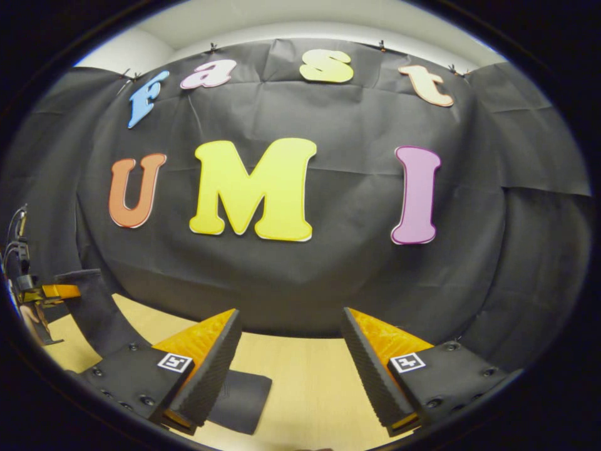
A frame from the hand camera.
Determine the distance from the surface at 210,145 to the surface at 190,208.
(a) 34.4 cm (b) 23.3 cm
(b) 23.3 cm
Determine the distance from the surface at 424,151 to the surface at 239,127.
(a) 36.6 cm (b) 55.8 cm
(b) 55.8 cm
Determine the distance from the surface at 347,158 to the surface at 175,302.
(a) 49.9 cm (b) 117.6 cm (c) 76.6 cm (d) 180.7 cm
(c) 76.6 cm
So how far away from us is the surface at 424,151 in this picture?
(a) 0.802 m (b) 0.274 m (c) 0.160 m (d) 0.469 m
(d) 0.469 m
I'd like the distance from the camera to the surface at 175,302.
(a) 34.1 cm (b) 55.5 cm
(b) 55.5 cm
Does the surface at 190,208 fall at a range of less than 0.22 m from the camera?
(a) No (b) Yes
(a) No
